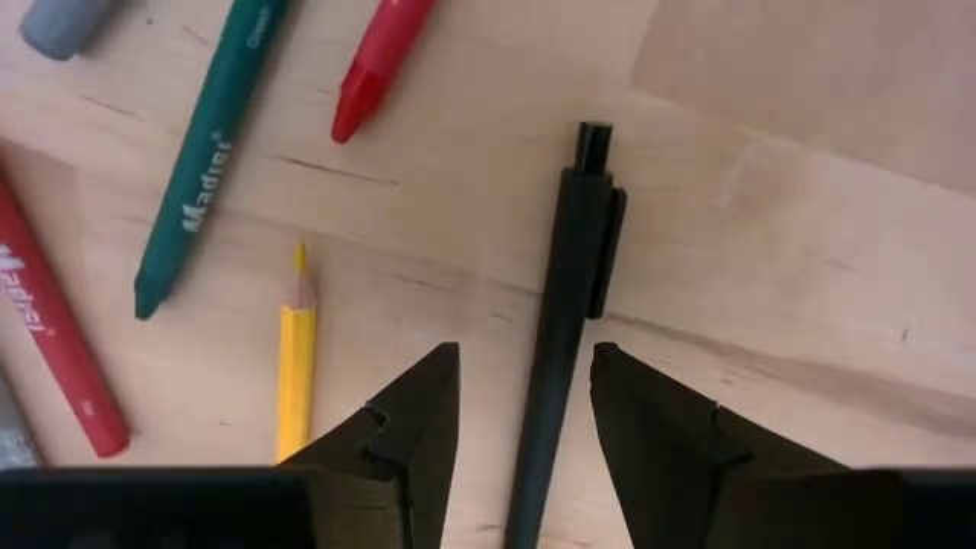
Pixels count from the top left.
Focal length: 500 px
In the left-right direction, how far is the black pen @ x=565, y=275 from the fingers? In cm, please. right: 0.7
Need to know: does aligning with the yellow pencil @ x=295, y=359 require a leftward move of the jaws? Yes.
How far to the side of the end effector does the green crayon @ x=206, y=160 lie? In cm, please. left: 6.5
